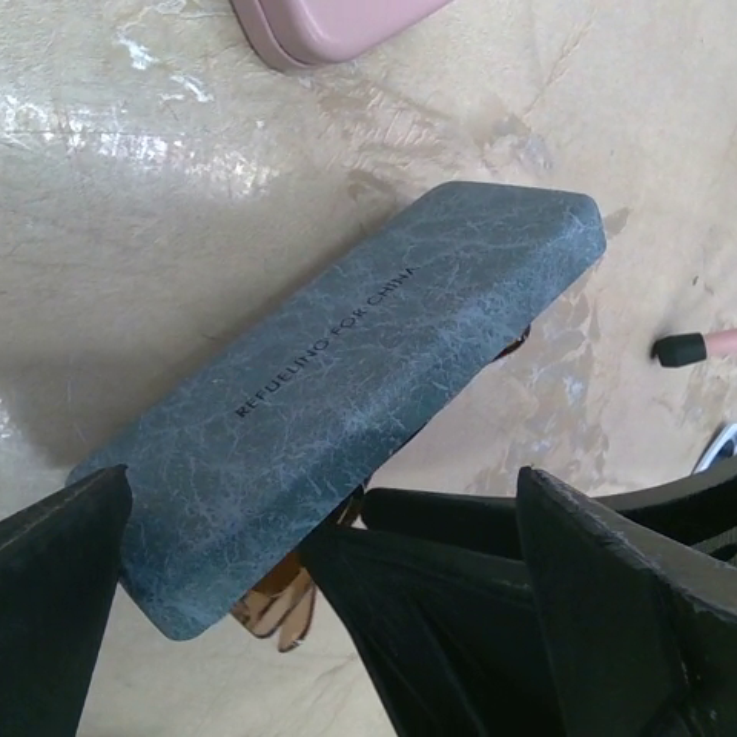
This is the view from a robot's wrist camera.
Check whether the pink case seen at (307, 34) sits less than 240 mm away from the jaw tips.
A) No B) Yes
B
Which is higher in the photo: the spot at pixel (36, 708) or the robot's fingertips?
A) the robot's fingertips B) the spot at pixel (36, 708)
A
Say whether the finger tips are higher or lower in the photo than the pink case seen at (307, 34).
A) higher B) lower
B
